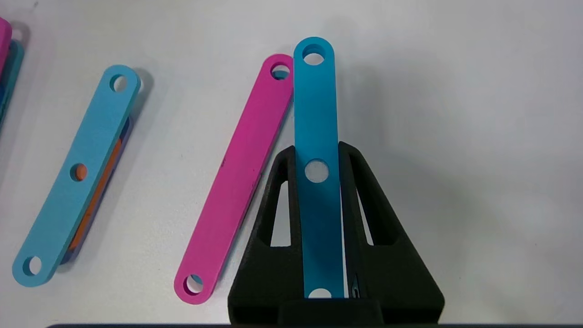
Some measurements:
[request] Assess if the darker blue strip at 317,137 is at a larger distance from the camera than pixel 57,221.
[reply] no
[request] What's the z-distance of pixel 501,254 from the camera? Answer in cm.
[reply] 14.1 cm
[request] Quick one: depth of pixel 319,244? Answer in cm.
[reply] 12.0 cm
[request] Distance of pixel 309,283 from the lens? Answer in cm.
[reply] 11.9 cm
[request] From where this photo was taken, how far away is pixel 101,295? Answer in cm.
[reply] 15.3 cm
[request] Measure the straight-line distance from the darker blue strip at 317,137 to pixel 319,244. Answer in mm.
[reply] 44 mm
